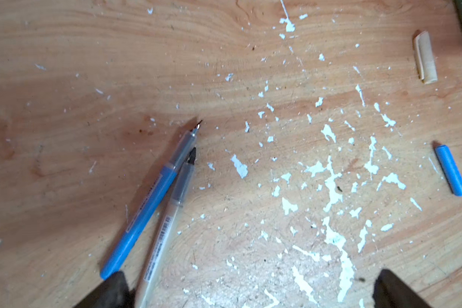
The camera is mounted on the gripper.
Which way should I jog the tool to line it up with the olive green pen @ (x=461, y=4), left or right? right
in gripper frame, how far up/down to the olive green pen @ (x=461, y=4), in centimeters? 8.9 up
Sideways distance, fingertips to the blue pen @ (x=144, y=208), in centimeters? 7.3 left
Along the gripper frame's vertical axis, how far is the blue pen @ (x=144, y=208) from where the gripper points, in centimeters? 3.4 down
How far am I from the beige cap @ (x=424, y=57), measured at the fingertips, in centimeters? 32.2
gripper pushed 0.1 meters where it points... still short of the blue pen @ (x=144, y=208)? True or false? false
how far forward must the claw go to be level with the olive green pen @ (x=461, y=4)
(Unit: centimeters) 30.7
